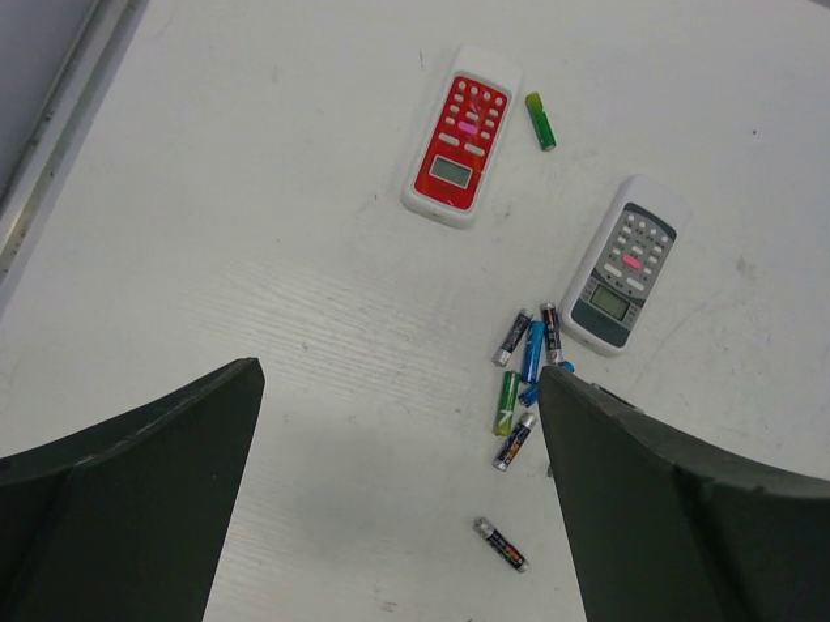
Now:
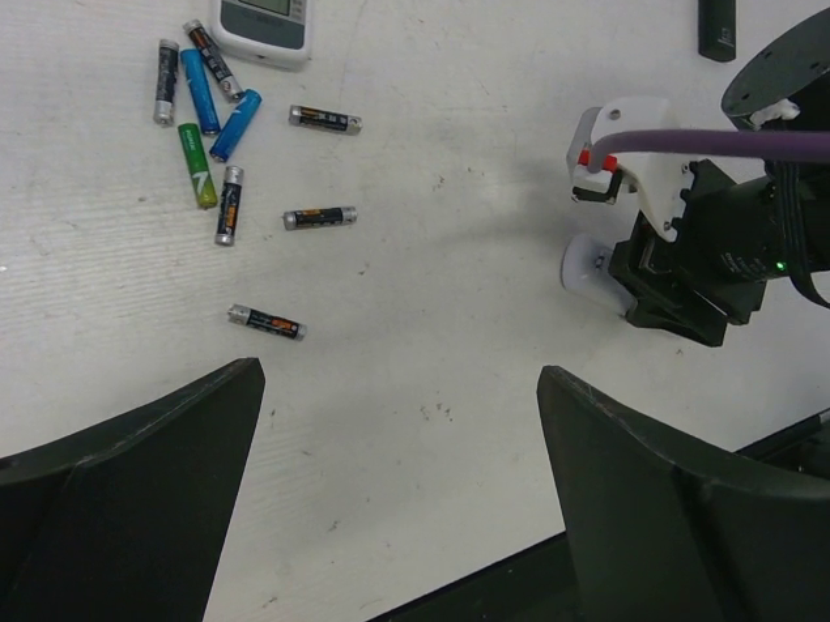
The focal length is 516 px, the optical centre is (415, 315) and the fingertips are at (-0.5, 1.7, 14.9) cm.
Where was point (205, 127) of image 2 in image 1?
[525, 378]
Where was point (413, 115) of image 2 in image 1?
[689, 422]
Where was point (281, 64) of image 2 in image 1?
[599, 350]
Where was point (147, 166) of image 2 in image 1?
[472, 388]
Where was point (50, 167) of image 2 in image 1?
[413, 366]
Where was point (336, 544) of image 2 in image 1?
out of view
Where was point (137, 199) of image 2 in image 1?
[455, 409]
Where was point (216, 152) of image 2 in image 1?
[524, 398]
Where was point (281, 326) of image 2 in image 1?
[511, 554]
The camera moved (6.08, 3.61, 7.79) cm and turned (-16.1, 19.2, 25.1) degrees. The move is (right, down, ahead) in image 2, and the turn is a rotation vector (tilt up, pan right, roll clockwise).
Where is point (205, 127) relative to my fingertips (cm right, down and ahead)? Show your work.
Match in image 1: (525, 378)
Lens distortion: small
With the camera's turn undone = (525, 378) rotated by (16.1, -19.2, -25.1) degrees = (339, 221)
Disparity in x = 339 - 205 = 134 px
Pixels from centre = 339 - 415 = -76 px
Depth = (focal length * move right - pixels from centre * move ahead) / disparity = (516 * 6.08 - (-76) * 7.79) / 134 = (3137.28 - (-592.04)) / 134 = 3729.32 / 134 = 27.8 cm
Right of the camera = (x - centre x) * depth / focal length = (205 - 415) * 27.8 / 516 = -11.3 cm
Down from the camera = (y - centre y) * depth / focal length = (127 - 315) * 27.8 / 516 = -10.1 cm
Offset = (right, down, depth) - fingertips = (-11.3, -10.1, 27.8) - (-0.5, 1.7, 14.9) = (-10.8, -11.8, 12.9) cm
Would the fingertips close on that exact spot? no
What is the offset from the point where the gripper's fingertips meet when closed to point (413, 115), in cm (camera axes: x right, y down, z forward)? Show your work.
Match in image 1: (689, 422)
Lens distortion: small
With the camera's turn undone = (689, 422) rotated by (16.1, -19.2, -25.1) degrees = (487, 197)
Disparity in y = 197 - 115 = 82 px
Pixels from centre = 197 - 315 = -118 px
Depth = (focal length * move down - pixels from centre * move ahead) / disparity = (516 * 3.61 - (-118) * 7.79) / 82 = (1862.76 - (-919.22)) / 82 = 2781.98 / 82 = 33.9 cm
Right of the camera = (x - centre x) * depth / focal length = (413 - 415) * 33.9 / 516 = -0.1 cm
Down from the camera = (y - centre y) * depth / focal length = (115 - 315) * 33.9 / 516 = -13.1 cm
Offset = (right, down, depth) - fingertips = (-0.1, -13.1, 33.9) - (-0.5, 1.7, 14.9) = (0.4, -14.8, 19.0) cm
Would the fingertips close on that exact spot? no
